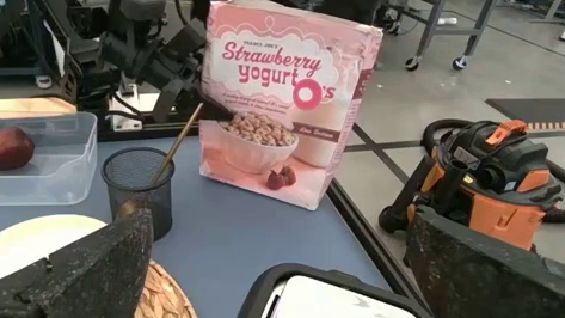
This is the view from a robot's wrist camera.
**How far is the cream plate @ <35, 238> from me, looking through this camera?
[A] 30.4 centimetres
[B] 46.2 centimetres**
B

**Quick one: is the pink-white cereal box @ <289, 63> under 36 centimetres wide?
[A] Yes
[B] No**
A

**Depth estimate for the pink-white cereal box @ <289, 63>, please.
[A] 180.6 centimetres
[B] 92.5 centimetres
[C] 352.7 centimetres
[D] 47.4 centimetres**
D

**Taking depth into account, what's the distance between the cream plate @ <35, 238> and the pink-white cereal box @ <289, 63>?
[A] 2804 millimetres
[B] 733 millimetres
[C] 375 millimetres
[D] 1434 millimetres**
C

